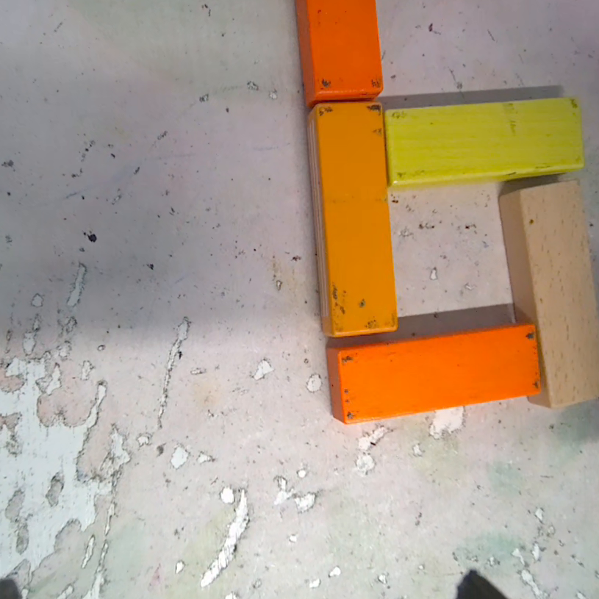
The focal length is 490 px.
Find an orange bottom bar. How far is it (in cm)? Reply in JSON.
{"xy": [437, 372], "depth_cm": 20.5}
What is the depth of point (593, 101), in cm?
22.7
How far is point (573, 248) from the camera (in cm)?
21.3
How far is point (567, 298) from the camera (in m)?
0.213
